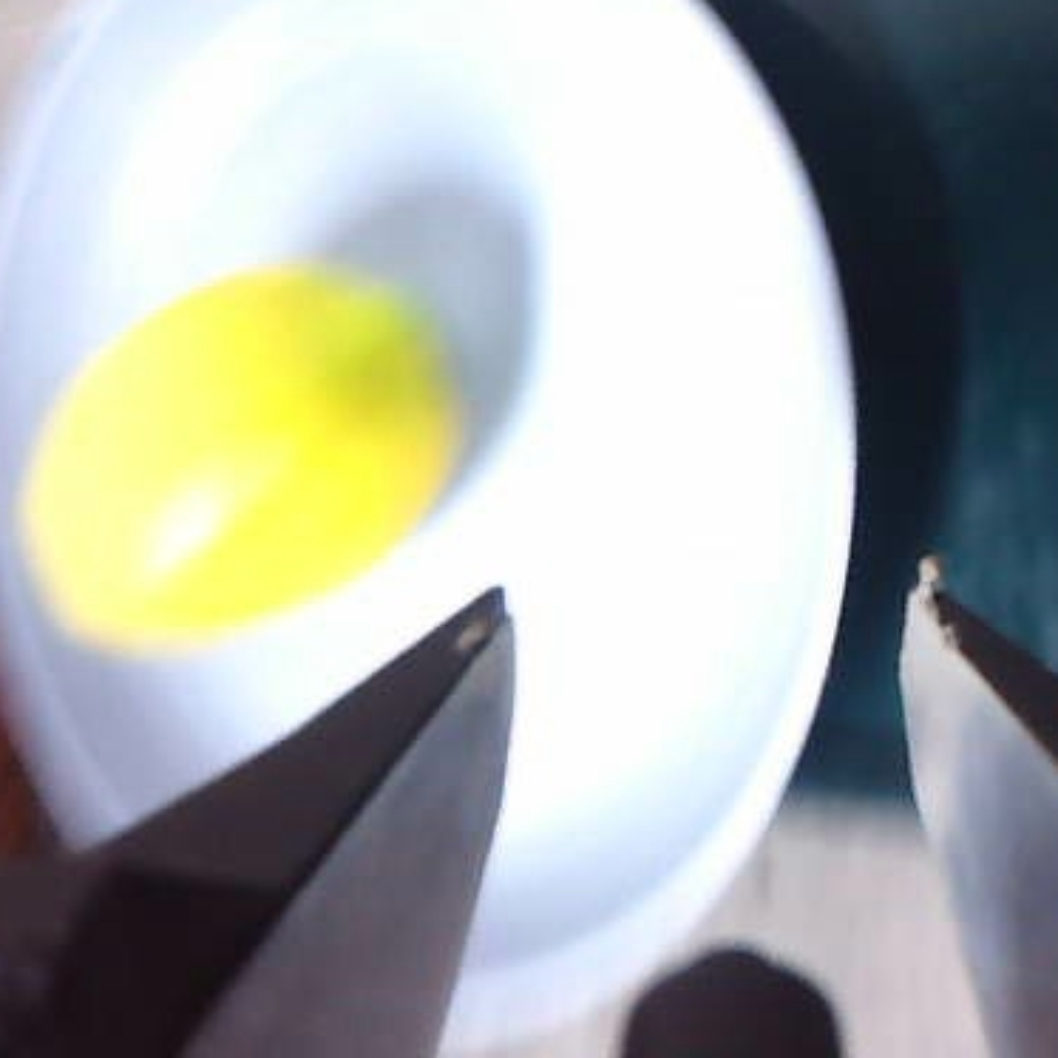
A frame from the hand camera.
**Question:** the lemon broader than 2 centimetres
(yes/no)
**Answer:** yes

**Question:** wondering how long the lemon is
**Answer:** 7.3 centimetres

**Question:** What depth does the camera see the lemon at?
**Answer:** 19.0 centimetres

